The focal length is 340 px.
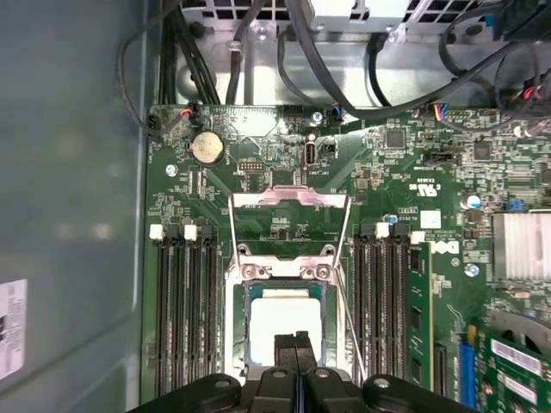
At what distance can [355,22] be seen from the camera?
151mm

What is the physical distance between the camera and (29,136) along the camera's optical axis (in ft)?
0.386

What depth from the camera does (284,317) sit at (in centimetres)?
20.8

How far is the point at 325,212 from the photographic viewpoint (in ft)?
0.725

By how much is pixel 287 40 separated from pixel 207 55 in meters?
0.059

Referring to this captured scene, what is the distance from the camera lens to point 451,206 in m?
0.222

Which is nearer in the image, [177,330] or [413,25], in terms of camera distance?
[177,330]

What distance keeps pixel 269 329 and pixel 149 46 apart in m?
0.199

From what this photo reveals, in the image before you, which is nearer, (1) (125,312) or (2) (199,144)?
(1) (125,312)

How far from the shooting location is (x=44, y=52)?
0.410ft

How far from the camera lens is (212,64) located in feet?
0.805

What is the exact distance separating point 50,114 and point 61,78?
17mm

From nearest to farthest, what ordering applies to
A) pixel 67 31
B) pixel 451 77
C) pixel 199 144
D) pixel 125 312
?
1. pixel 67 31
2. pixel 125 312
3. pixel 199 144
4. pixel 451 77

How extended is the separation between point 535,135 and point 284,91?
171mm

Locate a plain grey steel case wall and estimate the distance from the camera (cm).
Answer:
(69, 216), 14.2 cm

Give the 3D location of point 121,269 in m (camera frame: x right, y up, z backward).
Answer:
(-0.086, -0.034, -0.192)

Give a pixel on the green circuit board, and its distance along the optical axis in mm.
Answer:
(258,132), 224 mm

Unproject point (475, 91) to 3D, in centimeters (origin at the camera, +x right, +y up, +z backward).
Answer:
(14.3, 8.4, -24.0)

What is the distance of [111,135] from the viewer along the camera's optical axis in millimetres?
179
